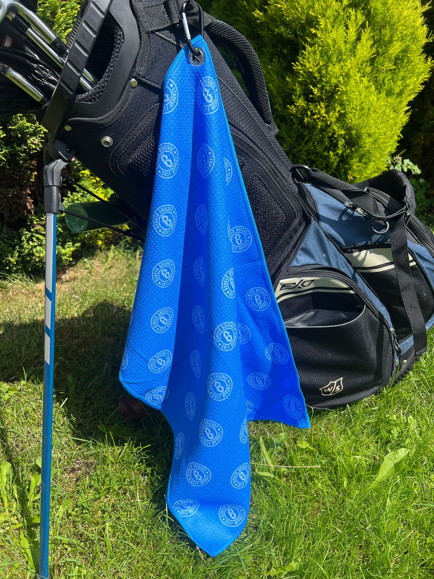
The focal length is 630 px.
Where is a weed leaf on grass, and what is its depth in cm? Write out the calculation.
Position in the image: (392, 464)
Edges: (371, 486), (407, 448)
Size in the image = sqrt((407 - 371)^2 + (486 - 448)^2) = 52 px
True size: about 8.2 cm
Distance = focal length * true size / size in the image = 630 * 8.2 / 52 = 99.3 cm
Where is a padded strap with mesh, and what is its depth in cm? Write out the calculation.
Position in the image: (244, 66)
Edges: (216, 19), (276, 132)
Size in the image = sqrt((276 - 216)^2 + (132 - 19)^2) = 128 px
True size: about 17.8 cm
Distance = focal length * true size / size in the image = 630 * 17.8 / 128 = 87.6 cm
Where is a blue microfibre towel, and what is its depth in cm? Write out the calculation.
Position in the image: (206, 314)
Edges: (196, 39), (220, 550)
Size in the image = sqrt((220 - 196)^2 + (550 - 39)^2) = 512 px
True size: about 68.6 cm
Distance = focal length * true size / size in the image = 630 * 68.6 / 512 = 84.4 cm
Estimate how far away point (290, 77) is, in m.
1.285
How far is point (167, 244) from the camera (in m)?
0.810
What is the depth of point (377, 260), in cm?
96.7
